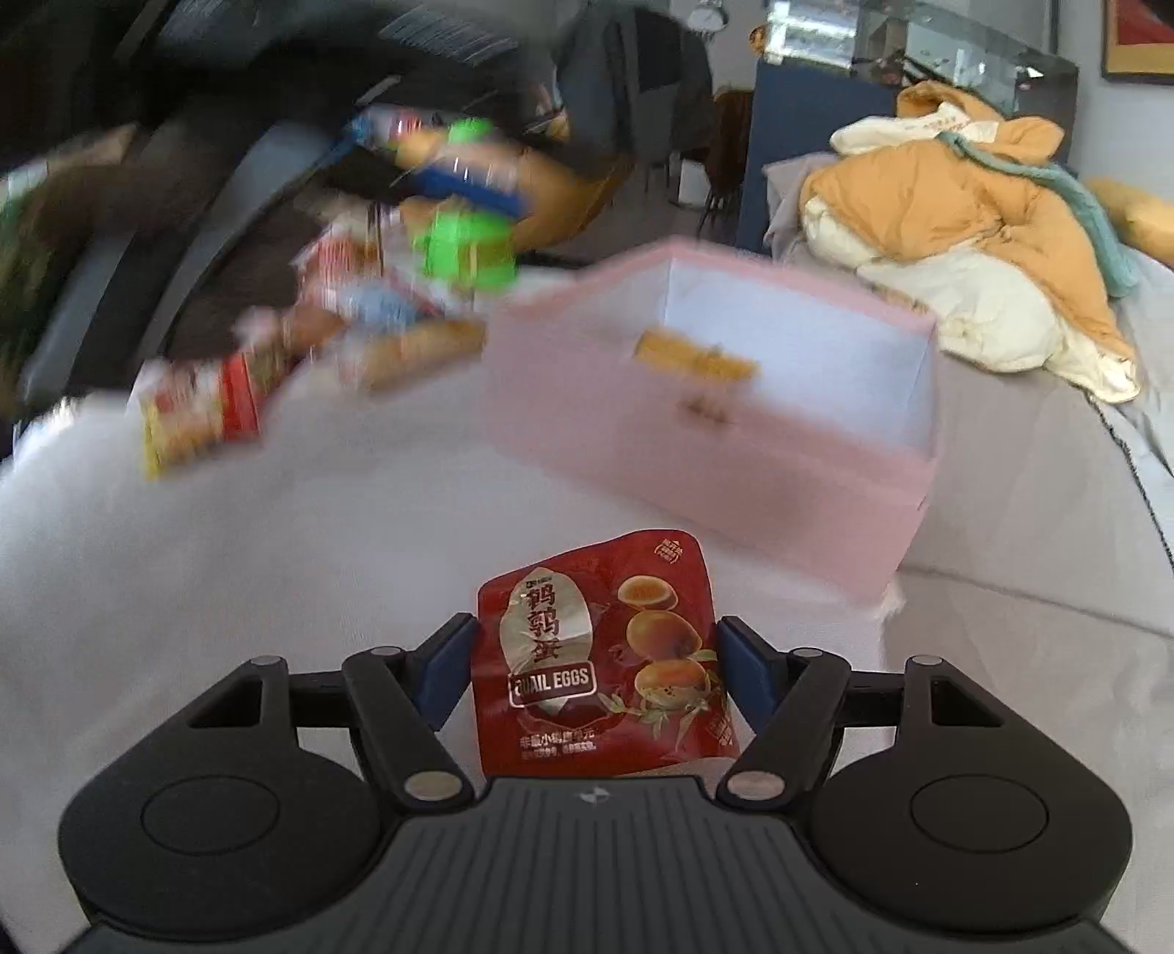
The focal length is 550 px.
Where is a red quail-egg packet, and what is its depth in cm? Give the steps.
Pixel: (601, 660)
Edge pixels: (471, 680), (715, 639)
Size in the image = √((715 - 471)² + (680 - 639)²) = 247 px
Physical size ≈ 5.7 cm
Distance = focal length × physical size / size in the image = 550 × 5.7 / 247 = 12.7 cm
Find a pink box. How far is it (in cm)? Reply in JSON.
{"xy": [704, 431], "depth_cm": 21.0}
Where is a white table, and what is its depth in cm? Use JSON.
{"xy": [293, 558], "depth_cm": 21.1}
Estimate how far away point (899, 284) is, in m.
0.72
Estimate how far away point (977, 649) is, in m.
0.30
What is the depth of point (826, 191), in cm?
85.0
